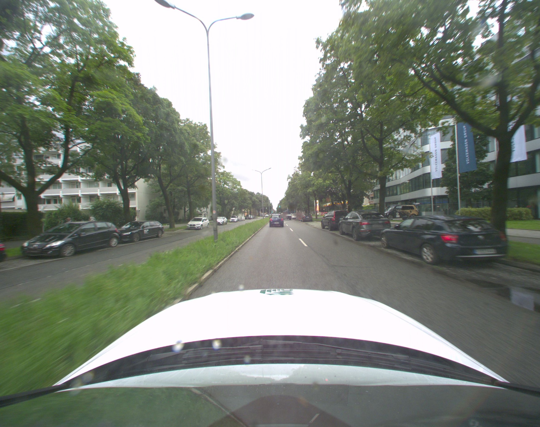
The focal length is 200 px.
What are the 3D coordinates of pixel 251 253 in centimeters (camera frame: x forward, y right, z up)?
(781, -86, -158)

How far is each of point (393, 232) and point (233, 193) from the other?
143 ft

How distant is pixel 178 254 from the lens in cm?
628

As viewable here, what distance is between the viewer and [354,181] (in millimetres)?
21221

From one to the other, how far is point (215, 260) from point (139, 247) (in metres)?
8.03

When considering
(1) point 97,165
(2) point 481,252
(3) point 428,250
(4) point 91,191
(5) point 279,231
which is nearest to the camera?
(2) point 481,252

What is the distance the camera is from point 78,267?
22.8 ft

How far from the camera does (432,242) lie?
5853 millimetres

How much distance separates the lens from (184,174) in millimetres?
26008

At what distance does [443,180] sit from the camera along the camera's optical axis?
22835 millimetres

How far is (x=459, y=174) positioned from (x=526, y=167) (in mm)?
9642

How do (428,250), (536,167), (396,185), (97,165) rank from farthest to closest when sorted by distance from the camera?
(396,185)
(536,167)
(97,165)
(428,250)

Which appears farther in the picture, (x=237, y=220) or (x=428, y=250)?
(x=237, y=220)

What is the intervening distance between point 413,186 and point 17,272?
6121 centimetres

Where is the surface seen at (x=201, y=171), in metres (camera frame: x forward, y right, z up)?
(26.10, -9.28, 5.17)

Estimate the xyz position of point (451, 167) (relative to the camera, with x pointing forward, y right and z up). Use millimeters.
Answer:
(22797, 20078, 4933)

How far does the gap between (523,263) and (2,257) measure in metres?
16.3

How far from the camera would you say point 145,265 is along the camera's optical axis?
4429 mm

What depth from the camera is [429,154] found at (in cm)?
1203

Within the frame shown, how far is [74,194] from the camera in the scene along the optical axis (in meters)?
36.2

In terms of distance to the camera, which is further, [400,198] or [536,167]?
[400,198]

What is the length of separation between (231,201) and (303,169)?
3003 centimetres

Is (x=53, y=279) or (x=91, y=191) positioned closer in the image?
(x=53, y=279)
